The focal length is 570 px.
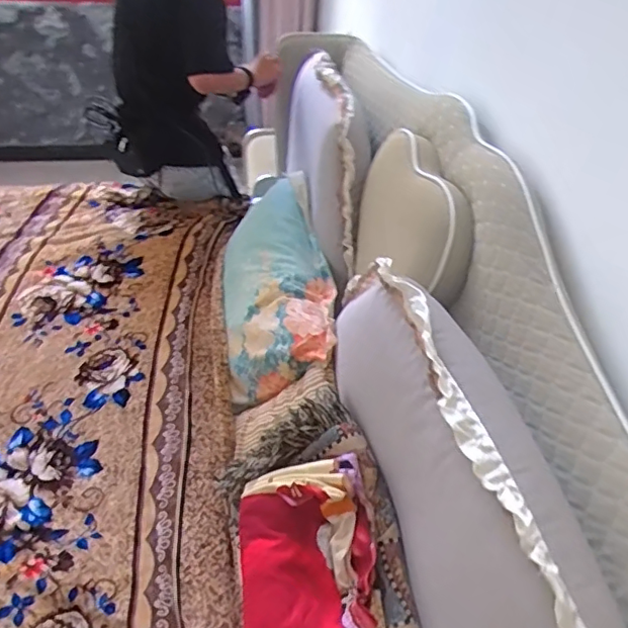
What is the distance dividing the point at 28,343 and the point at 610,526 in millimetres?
1280

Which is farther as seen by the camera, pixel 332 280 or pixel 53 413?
pixel 332 280

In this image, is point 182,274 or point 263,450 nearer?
point 263,450

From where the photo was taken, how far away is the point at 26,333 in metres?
1.399

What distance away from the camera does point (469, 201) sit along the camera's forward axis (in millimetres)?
1045

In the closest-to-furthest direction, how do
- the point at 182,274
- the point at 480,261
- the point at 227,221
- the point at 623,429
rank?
the point at 623,429, the point at 480,261, the point at 182,274, the point at 227,221

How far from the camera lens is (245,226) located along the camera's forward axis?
5.350ft

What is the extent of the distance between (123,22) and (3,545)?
1352 mm

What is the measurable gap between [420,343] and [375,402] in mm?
205

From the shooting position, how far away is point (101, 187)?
6.708 ft

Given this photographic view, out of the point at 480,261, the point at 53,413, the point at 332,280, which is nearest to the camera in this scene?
the point at 480,261

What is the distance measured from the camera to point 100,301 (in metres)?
1.524

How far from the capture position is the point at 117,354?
1.377 metres

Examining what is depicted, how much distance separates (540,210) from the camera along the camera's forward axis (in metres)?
0.981

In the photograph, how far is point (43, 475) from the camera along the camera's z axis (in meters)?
1.123

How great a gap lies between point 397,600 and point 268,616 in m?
0.195

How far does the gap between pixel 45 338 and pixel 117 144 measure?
708mm

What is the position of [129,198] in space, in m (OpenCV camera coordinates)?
(-0.643, -0.402, 2.003)

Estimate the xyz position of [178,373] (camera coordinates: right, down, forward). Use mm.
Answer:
(-321, 142, 1341)

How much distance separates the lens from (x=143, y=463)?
1164mm

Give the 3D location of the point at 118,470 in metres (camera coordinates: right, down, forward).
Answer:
(-0.400, 0.322, 1.150)

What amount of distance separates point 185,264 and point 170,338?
0.306 m

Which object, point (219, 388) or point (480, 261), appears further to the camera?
point (219, 388)
